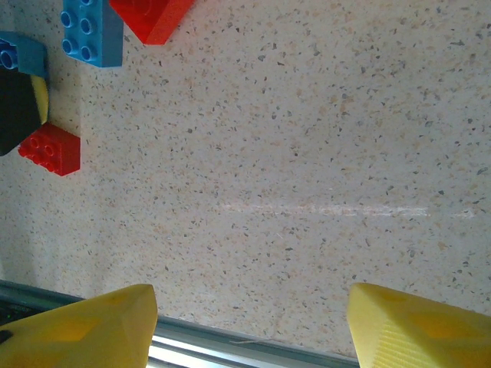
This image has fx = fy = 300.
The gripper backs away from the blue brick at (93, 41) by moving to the right.
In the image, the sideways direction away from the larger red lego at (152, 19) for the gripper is right.
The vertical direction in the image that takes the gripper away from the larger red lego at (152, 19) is down.
